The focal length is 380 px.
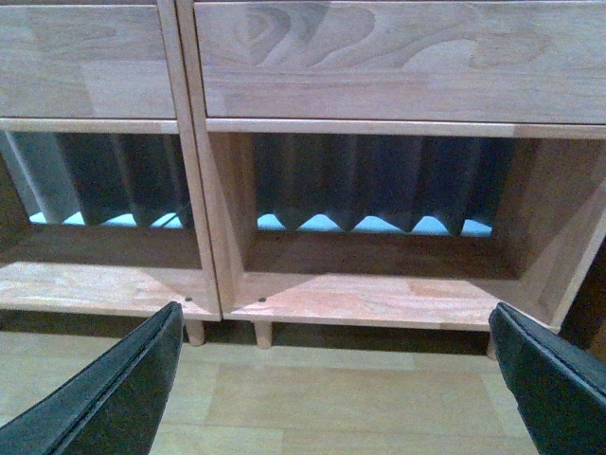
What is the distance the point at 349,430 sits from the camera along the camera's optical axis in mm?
639

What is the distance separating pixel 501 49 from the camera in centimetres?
43.2

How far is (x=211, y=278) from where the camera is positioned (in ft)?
2.170

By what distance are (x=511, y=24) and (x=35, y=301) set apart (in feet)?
2.977

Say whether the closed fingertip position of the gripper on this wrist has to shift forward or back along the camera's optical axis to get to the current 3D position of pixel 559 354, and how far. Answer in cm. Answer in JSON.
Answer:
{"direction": "back", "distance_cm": 2.3}

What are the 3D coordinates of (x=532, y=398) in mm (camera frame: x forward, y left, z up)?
(85, -52, -38)

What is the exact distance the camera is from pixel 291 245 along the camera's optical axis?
2.939 ft

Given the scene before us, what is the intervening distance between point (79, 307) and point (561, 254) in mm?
877

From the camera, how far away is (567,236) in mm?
599

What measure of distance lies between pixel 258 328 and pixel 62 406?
710 millimetres

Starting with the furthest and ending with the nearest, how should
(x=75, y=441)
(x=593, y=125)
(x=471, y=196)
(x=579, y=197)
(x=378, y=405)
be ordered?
(x=471, y=196), (x=378, y=405), (x=579, y=197), (x=593, y=125), (x=75, y=441)

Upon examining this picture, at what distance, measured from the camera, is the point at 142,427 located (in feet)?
0.266

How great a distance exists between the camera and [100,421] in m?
0.067

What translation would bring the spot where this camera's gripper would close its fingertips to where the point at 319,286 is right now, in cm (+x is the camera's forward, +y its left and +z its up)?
(67.8, -2.7, -9.1)

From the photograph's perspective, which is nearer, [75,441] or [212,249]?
[75,441]

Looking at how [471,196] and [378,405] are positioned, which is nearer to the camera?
[378,405]

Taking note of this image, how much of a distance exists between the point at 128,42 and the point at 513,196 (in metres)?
0.750

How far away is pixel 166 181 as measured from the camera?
88.5cm

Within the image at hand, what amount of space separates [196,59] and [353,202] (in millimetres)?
516

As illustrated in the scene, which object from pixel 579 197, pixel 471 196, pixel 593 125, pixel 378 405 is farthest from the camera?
pixel 471 196

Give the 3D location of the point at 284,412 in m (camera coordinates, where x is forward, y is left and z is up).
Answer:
(0.667, 0.032, -0.322)

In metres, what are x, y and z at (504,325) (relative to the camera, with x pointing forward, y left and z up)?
(0.095, -0.051, -0.024)

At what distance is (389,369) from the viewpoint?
2.419 ft

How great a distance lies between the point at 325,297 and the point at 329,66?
0.447 metres

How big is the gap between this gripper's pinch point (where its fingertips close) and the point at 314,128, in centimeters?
42.1

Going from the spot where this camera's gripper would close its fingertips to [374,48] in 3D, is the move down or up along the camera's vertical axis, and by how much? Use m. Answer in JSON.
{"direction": "up", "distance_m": 0.235}

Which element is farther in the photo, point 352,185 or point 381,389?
point 352,185
